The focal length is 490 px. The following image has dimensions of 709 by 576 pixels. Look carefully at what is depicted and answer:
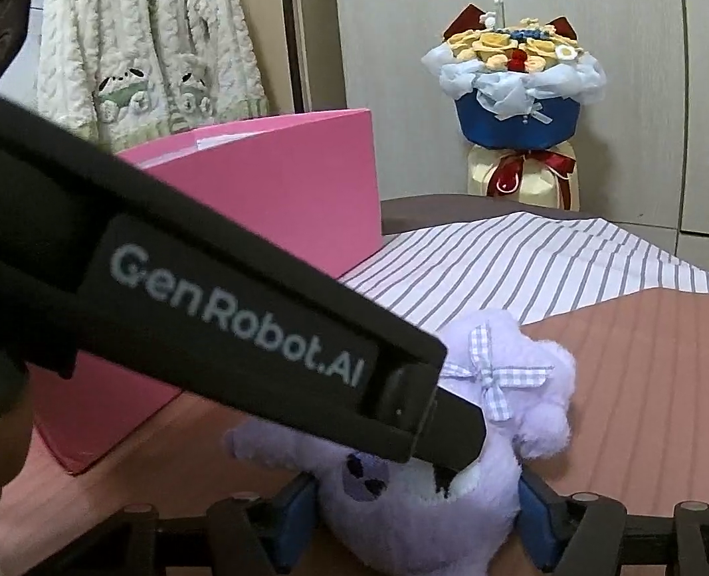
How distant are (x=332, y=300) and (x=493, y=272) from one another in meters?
0.273

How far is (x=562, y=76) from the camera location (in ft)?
2.065

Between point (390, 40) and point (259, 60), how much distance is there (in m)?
0.418

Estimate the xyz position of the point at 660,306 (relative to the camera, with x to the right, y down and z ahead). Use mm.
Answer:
(184, 6, 261)

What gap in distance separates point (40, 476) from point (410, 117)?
3.216ft

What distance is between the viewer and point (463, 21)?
759mm

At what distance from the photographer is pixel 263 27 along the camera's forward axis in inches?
46.10

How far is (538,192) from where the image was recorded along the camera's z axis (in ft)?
2.476

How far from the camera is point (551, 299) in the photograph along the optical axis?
0.926 ft

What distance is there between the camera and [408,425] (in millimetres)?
81

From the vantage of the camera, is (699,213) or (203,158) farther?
(699,213)

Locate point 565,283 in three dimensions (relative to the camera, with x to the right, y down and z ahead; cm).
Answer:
(13.2, -0.6, 29.4)

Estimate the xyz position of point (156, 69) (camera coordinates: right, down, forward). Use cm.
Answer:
(-45.5, -50.7, 98.6)

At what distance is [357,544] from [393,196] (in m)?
1.030

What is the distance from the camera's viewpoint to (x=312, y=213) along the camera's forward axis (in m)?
0.316

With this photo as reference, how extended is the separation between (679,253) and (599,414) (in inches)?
35.19

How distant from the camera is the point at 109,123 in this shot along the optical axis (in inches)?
37.05

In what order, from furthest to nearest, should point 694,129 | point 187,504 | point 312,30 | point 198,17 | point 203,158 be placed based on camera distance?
point 312,30, point 198,17, point 694,129, point 203,158, point 187,504

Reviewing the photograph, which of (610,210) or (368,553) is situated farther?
(610,210)

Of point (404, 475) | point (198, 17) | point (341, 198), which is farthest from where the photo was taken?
point (198, 17)

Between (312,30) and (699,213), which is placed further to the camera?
(312,30)

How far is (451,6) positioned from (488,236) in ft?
2.451

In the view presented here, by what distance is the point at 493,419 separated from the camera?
5.09 inches
